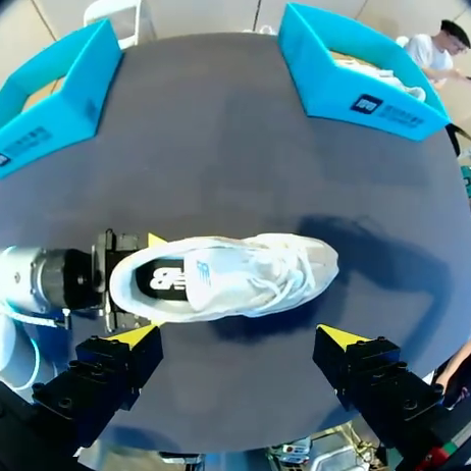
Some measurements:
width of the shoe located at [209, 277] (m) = 0.079
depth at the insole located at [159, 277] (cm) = 25.5
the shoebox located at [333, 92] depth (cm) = 26.2
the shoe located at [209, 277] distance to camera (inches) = 8.4
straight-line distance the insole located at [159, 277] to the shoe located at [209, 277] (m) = 0.081
